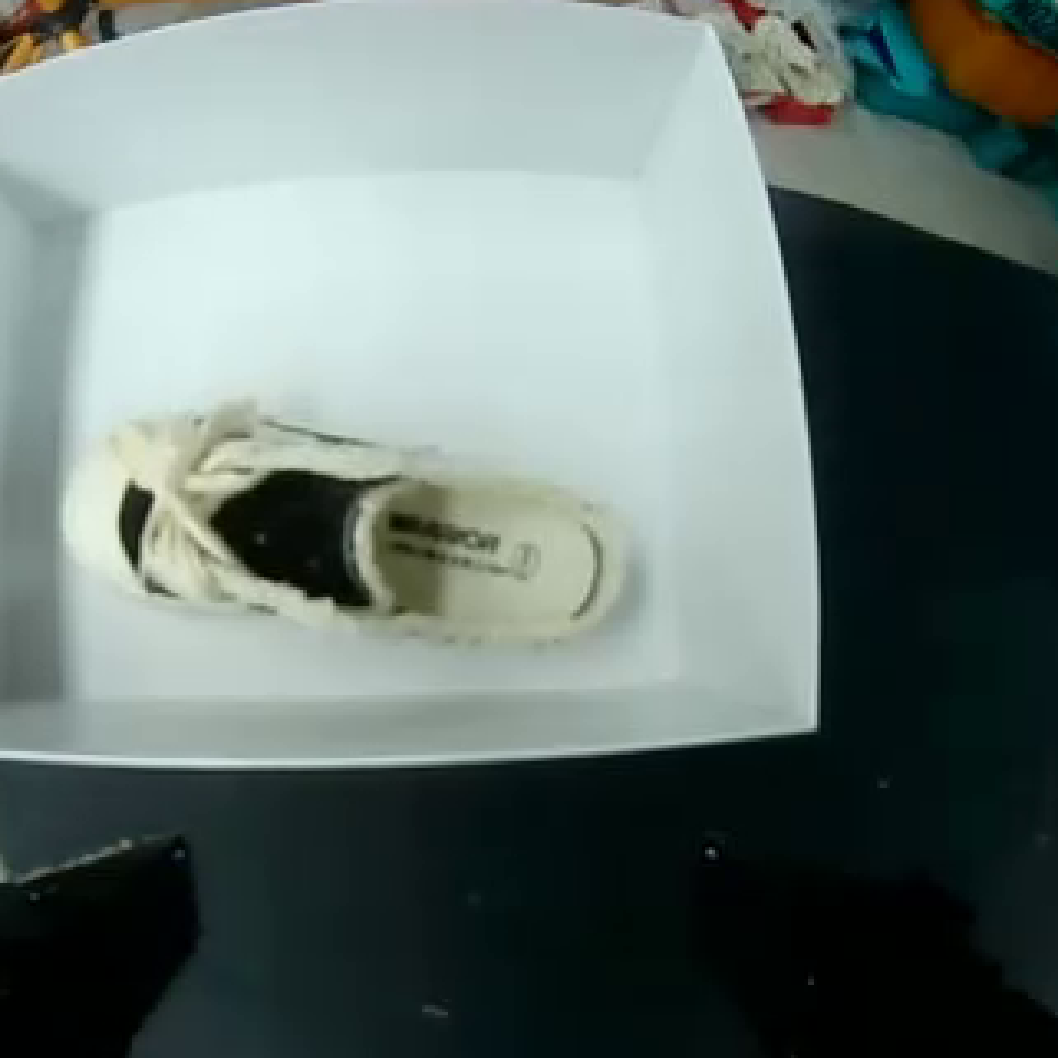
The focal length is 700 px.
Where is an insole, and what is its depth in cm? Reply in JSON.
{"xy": [476, 555], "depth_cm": 31.7}
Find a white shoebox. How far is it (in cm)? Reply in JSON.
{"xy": [463, 225], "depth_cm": 33.8}
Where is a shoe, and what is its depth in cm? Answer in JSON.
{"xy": [235, 509], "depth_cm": 27.6}
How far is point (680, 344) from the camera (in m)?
0.309
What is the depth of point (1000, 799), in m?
0.348
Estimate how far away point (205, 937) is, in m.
0.343
